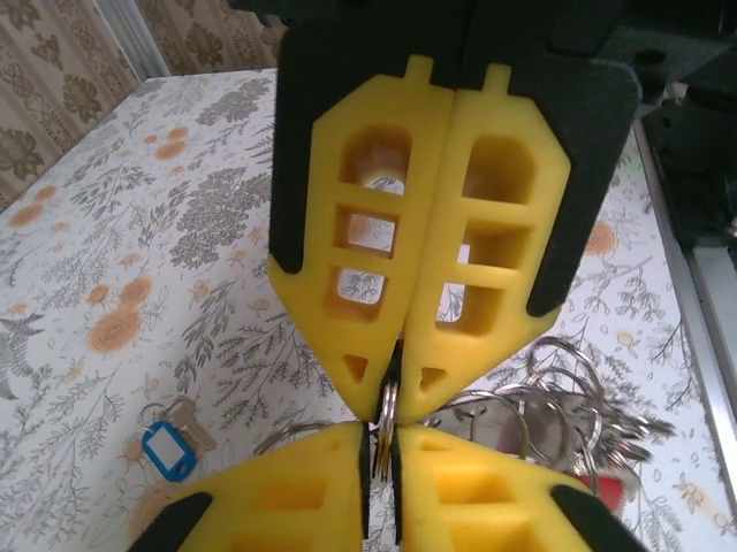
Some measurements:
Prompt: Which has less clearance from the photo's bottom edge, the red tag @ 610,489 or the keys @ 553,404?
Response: the red tag

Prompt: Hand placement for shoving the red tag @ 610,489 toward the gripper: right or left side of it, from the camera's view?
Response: right

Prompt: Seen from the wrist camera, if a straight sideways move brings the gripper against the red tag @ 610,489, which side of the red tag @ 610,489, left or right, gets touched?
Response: left

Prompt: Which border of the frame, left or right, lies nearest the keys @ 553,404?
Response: right

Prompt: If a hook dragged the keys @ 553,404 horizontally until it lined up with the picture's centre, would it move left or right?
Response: left

